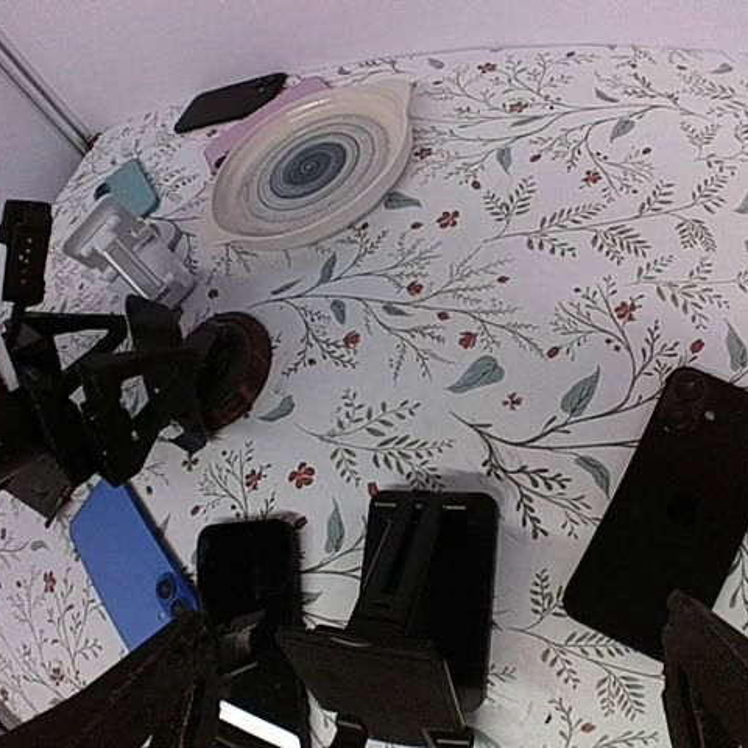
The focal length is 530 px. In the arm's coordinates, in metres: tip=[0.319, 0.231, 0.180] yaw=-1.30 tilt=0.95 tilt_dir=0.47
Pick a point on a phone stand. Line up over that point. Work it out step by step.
Phone stand: at (396, 673)
Spot straight below the gripper: (530, 628)
Offset right in the image ≈ -0.042 m
Offset up in the image ≈ -0.015 m
Image right, in the arm's axes = (cos(yaw), sin(yaw)) = (cos(-1.30), sin(-1.30)) = (0.267, -0.964)
Image up, in the arm's axes = (-sin(yaw), cos(yaw)) = (0.964, 0.267)
Move = offset right × image right + offset up × image up = -0.042 × (0.267, -0.964) + (-0.015) × (0.964, 0.267) = (-0.026, 0.036) m
New position = tip + move = (0.319, 0.231) + (-0.026, 0.036) = (0.293, 0.267) m
Distance to move = √((-0.026)² + 0.036²) = 0.044 m
Lined up to begin with (within 0.02 m)? 0.044 ≥ 0.02, so no
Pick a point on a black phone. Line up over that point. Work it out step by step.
Black phone: at (677, 518)
Spot straight below the gripper: (530, 628)
Offset right in the image ≈ 0.078 m
Offset up in the image ≈ 0.046 m
Image right, in the arm's axes = (cos(yaw), sin(yaw)) = (cos(-1.30), sin(-1.30)) = (0.267, -0.964)
Image up, in the arm's axes = (-sin(yaw), cos(yaw)) = (0.964, 0.267)
Move = offset right × image right + offset up × image up = 0.078 × (0.267, -0.964) + 0.046 × (0.964, 0.267) = (0.065, -0.063) m
New position = tip + move = (0.319, 0.231) + (0.065, -0.063) = (0.384, 0.168) m
Distance to move = √(0.065² + (-0.063)²) = 0.091 m
Lined up to begin with (within 0.02 m)? 0.091 ≥ 0.02, so no
